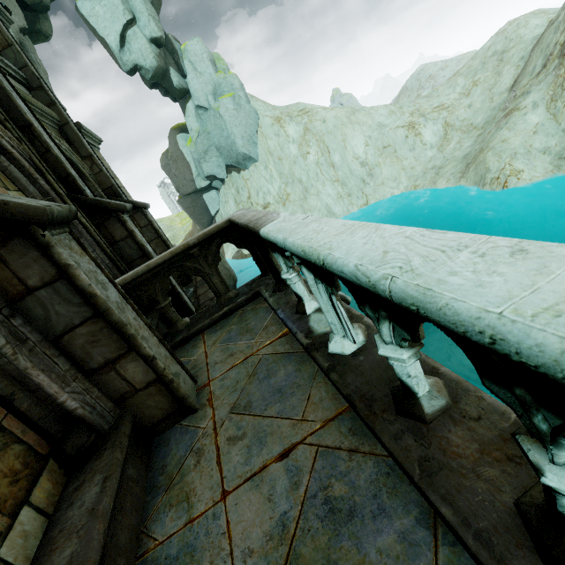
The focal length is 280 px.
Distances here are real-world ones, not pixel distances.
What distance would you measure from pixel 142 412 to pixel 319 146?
27705 millimetres

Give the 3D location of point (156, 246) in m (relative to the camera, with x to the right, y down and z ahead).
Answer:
(-3.79, -1.08, 8.52)

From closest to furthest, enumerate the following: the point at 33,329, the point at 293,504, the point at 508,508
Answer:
the point at 508,508 < the point at 293,504 < the point at 33,329

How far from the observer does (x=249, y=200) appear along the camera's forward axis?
2970 centimetres

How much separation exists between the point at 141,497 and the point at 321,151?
2817cm

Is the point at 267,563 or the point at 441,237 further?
the point at 267,563

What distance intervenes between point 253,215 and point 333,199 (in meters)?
23.9

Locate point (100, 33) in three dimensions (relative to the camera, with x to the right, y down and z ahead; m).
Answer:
(-13.73, -18.72, 21.28)

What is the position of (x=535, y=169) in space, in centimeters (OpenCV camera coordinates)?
(1385, -616, 1547)

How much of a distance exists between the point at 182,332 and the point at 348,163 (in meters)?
25.7

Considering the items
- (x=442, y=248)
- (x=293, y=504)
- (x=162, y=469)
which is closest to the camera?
(x=442, y=248)

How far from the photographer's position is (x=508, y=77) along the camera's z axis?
2020 centimetres

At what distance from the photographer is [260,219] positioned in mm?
3295

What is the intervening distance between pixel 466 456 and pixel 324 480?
908mm

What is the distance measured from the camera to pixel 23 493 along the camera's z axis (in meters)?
2.03

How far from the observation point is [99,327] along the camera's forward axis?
265 cm

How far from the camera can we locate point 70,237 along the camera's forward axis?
9.11 feet

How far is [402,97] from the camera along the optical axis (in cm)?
5175

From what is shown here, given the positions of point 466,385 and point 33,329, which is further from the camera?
point 33,329

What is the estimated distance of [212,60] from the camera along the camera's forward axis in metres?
26.7

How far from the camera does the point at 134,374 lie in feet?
9.39

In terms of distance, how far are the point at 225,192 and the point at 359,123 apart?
50.3ft

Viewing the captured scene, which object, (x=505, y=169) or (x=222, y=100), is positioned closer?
(x=505, y=169)
